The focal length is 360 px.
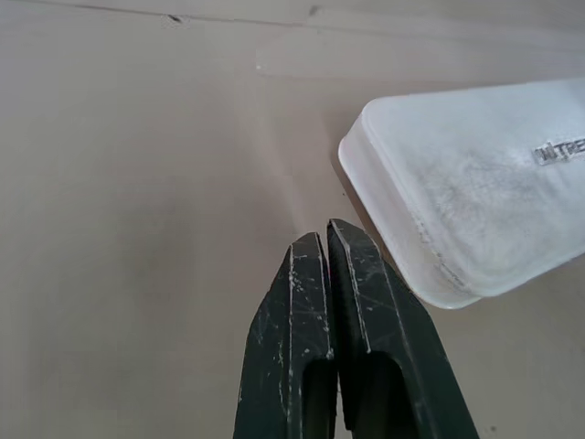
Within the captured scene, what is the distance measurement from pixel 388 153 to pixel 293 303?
3.70 inches

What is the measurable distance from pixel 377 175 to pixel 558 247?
7.5cm

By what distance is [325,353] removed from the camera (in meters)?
0.056

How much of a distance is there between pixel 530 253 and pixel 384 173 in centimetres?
6.2

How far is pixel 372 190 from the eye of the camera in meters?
0.150

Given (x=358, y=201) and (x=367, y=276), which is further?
(x=358, y=201)

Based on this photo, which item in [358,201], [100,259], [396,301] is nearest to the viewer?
[396,301]

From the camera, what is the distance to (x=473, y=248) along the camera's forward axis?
12.8cm

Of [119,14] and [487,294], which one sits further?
[119,14]

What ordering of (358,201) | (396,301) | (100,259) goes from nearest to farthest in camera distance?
(396,301)
(100,259)
(358,201)

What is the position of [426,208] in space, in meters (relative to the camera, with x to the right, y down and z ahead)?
(0.049, -0.005, 0.132)

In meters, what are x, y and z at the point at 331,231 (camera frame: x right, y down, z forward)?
(0.010, 0.003, 0.090)

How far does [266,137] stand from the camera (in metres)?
0.164

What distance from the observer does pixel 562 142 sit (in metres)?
0.170

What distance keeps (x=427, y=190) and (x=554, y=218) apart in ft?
0.191

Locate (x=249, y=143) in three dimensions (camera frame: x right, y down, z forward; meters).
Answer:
(-0.019, -0.034, 0.159)

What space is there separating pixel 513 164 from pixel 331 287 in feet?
0.401

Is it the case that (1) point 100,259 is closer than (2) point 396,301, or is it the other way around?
(2) point 396,301

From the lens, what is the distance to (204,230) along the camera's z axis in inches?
5.17

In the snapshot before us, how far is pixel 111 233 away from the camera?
122 mm

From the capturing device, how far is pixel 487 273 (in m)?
0.125

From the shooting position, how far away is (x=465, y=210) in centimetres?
13.4

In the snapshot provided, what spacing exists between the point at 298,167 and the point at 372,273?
0.098 m
